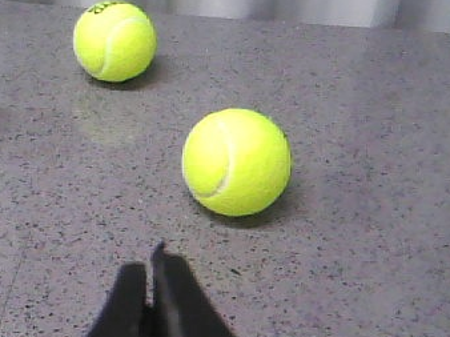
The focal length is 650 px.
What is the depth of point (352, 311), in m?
0.353
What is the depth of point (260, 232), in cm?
40.1
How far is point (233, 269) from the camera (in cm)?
37.4
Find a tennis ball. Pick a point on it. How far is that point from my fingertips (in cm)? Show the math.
Where the fingertips would meet: pixel (159, 308), depth ≈ 11.7 cm
Tennis ball: pixel (236, 153), depth ≈ 37.7 cm
Ahead = object depth − fingertip depth = 37.7 − 11.7 = 26.0 cm
Right of the fingertips ≈ 5.1 cm
Down from the fingertips ≈ -1.7 cm
Total distance = √(ahead² + right² + down²) = √(26.0² + 5.1² + (-1.7)²) = 26.5 cm
